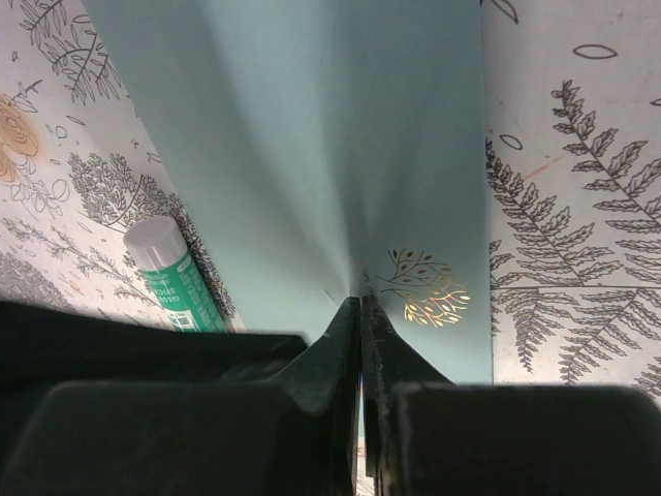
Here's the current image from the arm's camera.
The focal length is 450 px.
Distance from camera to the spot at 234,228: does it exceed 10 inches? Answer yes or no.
No.
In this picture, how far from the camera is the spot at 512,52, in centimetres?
8.3 centimetres.
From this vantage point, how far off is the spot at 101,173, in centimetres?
18.4 centimetres.
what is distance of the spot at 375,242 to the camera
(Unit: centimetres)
13.1 centimetres.
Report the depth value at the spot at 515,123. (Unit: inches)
3.6 inches.
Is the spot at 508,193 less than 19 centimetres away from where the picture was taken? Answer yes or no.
Yes.
